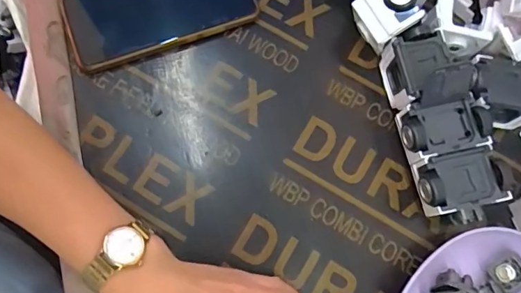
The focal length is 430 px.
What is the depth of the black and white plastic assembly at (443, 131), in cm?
34.8
